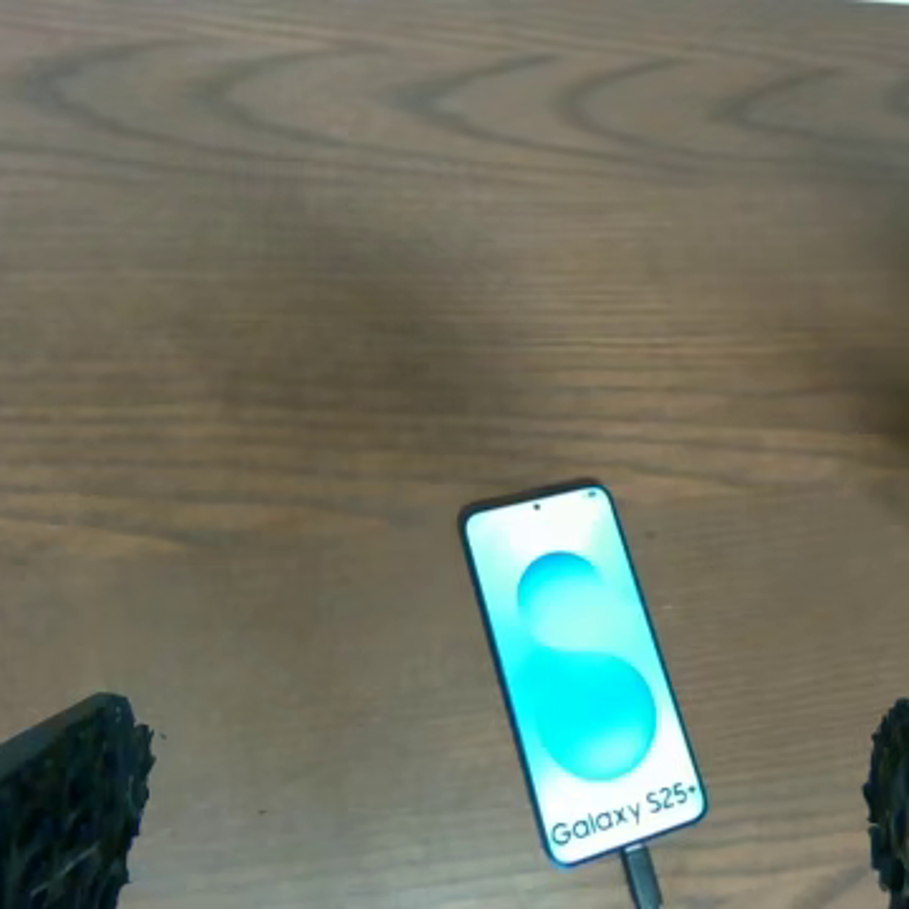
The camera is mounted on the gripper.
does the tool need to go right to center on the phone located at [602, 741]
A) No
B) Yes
B
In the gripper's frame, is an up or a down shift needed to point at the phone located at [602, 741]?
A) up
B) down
B
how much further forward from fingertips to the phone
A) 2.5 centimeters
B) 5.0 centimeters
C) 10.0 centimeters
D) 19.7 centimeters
D
